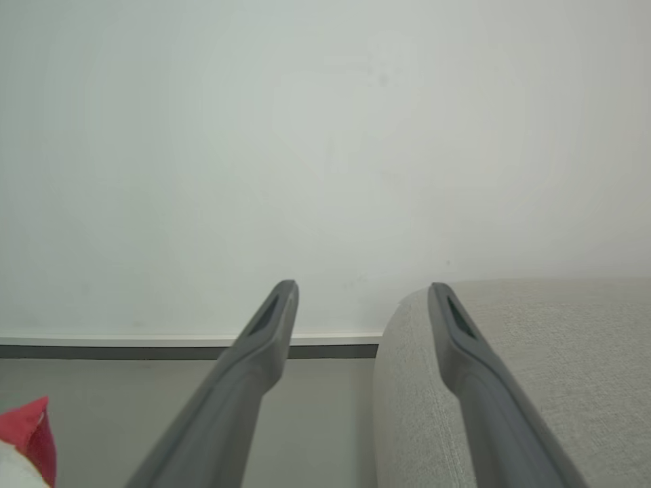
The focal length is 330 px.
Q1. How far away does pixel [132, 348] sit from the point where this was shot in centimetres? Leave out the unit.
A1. 80.6

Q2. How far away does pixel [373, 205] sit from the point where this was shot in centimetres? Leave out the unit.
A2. 63.5

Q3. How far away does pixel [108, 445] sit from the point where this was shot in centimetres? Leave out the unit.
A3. 61.5

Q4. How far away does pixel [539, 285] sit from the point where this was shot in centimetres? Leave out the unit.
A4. 38.3

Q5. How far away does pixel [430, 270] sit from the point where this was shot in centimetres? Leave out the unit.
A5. 67.8

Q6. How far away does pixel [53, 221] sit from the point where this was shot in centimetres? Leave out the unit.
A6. 69.7

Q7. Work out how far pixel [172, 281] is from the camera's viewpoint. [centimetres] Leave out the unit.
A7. 73.1

